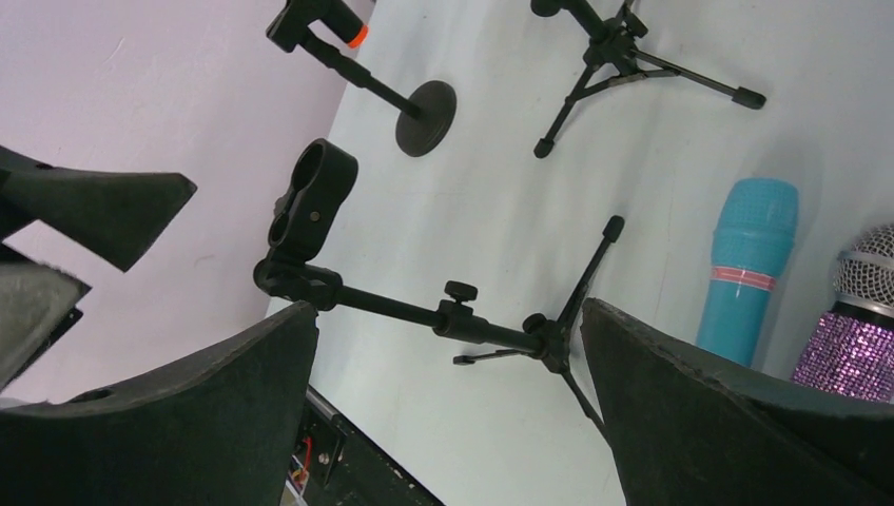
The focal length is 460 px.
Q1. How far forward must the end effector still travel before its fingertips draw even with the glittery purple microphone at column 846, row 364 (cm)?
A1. 2.4 centimetres

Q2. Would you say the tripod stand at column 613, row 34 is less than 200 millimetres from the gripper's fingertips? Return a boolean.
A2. false

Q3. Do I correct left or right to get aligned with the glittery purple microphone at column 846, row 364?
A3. right

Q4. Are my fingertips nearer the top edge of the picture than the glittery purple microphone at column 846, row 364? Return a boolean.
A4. true

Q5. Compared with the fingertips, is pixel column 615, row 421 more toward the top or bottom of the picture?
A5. bottom

